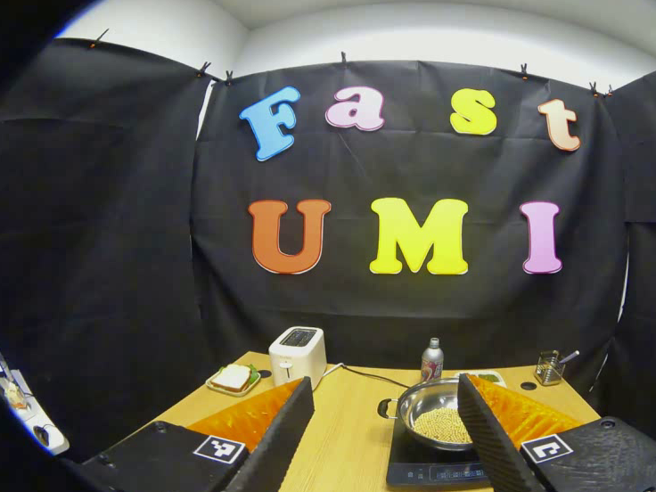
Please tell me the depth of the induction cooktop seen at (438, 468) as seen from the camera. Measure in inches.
12.4in

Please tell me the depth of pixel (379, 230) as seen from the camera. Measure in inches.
36.8in

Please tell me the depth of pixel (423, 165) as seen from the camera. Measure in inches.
35.3in

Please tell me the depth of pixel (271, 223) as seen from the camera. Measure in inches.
40.3in

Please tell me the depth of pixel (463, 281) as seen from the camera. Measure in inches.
33.8in

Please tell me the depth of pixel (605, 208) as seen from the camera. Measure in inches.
26.9in

